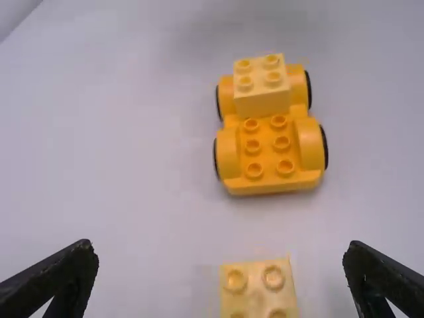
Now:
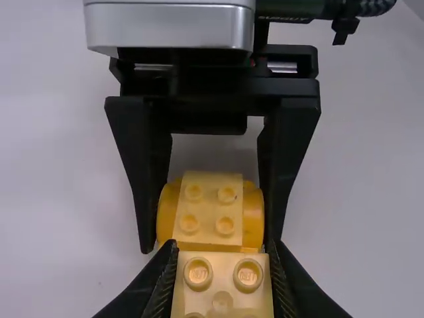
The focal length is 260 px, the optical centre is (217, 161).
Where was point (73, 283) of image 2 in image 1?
[168, 164]
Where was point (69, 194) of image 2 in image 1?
[158, 109]
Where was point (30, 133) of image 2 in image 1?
[124, 74]
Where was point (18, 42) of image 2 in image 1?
[106, 14]
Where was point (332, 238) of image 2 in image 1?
[395, 120]
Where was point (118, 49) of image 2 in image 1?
moved
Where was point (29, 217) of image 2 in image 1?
[132, 126]
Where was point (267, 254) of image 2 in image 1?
on the gripper
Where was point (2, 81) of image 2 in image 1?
[99, 43]
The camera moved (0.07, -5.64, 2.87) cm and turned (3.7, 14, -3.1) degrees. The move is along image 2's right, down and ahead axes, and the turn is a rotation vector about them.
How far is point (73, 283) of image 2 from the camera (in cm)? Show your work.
In image 1: (168, 164)
Lens distortion: small
Corrected for the turn = (168, 164) rotated by (-3.7, -14, 3.1) degrees = (97, 177)
Parallax in y = 177 − 283 = -106 px
Pixels from centre = 177 − 161 = 16 px
Depth = (focal length × move down − pixels from centre × move ahead) / parallax = (260 × (-5.64) − 16 × 2.87) / (-106) = (-1466.4 − 45.92) / (-106) = -1512.32 / (-106) = 14.3 cm
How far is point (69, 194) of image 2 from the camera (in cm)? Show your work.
In image 1: (158, 109)
Lens distortion: small
Corrected for the turn = (158, 109) rotated by (-3.7, -14, 3.1) degrees = (90, 117)
Parallax in y = 117 − 194 = -77 px
Pixels from centre = 117 − 161 = -44 px
Depth = (focal length × move down − pixels from centre × move ahead) / parallax = (260 × (-5.64) − (-44) × 2.87) / (-77) = (-1466.4 − (-126.28)) / (-77) = -1340.12 / (-77) = 17.4 cm
